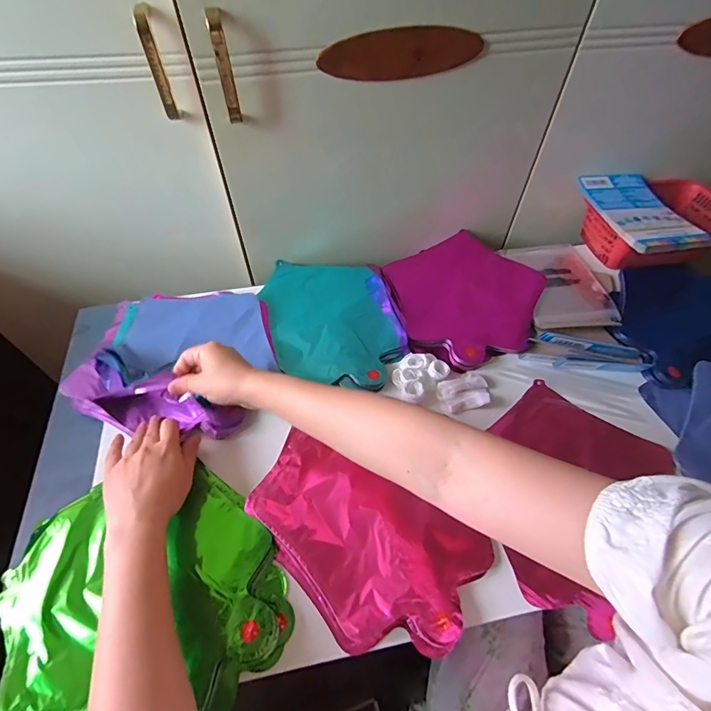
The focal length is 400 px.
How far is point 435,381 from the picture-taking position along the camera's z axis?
1.716ft

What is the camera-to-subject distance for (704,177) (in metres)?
1.040

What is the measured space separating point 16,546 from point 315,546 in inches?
12.66

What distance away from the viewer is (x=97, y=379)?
500 mm

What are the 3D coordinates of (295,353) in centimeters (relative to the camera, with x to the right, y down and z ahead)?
(-8.2, -0.3, 55.0)

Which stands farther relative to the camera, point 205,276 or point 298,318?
point 205,276

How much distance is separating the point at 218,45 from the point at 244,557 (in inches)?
19.86

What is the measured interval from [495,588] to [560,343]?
1.071 ft

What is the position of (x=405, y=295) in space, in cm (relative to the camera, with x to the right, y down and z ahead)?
(7.7, -9.2, 61.9)

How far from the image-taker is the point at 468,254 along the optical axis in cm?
67.9

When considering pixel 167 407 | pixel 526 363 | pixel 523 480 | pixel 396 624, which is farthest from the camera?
pixel 526 363

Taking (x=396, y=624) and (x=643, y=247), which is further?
(x=643, y=247)

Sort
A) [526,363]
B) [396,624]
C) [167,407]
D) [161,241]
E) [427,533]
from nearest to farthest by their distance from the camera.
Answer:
1. [396,624]
2. [427,533]
3. [167,407]
4. [526,363]
5. [161,241]

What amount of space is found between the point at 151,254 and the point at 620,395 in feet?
2.531

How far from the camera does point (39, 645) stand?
0.358 m

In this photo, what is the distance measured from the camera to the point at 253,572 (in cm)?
38.3

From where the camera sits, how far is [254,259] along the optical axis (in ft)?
2.118

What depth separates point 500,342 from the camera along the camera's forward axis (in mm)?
570

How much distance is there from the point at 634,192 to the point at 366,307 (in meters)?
0.507

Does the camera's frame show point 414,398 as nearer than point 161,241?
Yes

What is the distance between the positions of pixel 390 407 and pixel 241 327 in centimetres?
29.0

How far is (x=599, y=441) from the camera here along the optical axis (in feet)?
1.656

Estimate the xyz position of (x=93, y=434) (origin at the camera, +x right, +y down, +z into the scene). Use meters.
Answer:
(-0.335, 0.100, 0.513)
